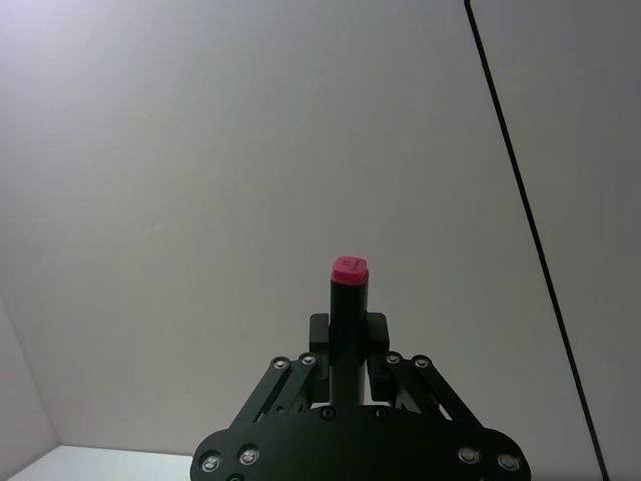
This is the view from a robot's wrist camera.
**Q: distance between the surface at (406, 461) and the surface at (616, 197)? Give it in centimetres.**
29.0 cm.

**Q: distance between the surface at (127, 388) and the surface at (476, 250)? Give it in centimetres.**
60.8 cm.

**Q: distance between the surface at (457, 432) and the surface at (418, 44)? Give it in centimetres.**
31.6 cm.

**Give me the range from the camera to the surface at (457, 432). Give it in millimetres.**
108 mm.

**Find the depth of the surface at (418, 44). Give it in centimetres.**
33.2 cm.

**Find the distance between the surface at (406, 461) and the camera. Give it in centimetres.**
9.9 cm.

